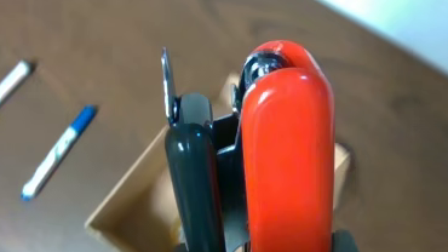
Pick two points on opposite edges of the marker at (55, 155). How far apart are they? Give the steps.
Actual span ≈ 14.6 cm
Opposite edges: (23, 198), (94, 106)
Apparent span = √((94 - 23)² + (198 - 106)²) = 116 px
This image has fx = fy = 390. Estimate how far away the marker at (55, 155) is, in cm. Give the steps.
Depth = focal length · actual span / apparent span = 390 · 14.6 / 116 = 49.1 cm
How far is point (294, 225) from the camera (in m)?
0.067
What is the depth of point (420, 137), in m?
0.570
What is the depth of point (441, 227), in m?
0.533
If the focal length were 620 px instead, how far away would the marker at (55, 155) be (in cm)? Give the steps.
Depth = focal length · actual span / apparent span = 620 · 14.6 / 116 = 78.0 cm
